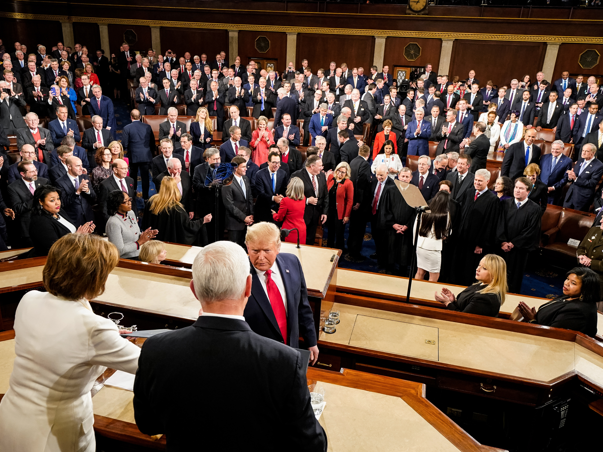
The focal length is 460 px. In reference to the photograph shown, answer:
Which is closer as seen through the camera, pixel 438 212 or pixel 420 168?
pixel 438 212

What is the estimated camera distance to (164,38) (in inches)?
596

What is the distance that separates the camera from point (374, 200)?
19.7ft

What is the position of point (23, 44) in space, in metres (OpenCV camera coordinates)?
(-8.80, -5.74, 14.47)

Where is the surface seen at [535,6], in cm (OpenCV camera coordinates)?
(636, -598, 1246)

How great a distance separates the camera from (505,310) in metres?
3.56

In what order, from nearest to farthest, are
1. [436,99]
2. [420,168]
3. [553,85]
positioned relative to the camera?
1. [420,168]
2. [436,99]
3. [553,85]

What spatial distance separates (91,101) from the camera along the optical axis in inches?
340

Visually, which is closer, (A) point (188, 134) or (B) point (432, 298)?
(B) point (432, 298)

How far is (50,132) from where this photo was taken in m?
6.96

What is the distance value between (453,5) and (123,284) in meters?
13.1

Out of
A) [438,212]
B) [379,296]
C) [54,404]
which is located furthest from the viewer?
[438,212]

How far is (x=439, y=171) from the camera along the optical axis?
6084 mm

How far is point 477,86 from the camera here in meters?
10.7

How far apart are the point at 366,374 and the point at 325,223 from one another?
13.0 feet

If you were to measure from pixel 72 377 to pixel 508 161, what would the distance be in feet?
22.7

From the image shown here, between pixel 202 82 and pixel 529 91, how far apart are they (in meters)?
8.07

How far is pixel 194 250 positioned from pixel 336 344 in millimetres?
1795

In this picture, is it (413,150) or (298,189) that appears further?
(413,150)

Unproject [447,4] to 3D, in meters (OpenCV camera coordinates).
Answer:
(4.23, -6.45, 13.30)

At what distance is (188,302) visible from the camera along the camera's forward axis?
306 cm

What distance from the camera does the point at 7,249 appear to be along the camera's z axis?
15.4 ft

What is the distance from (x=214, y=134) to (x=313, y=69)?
7.34 m
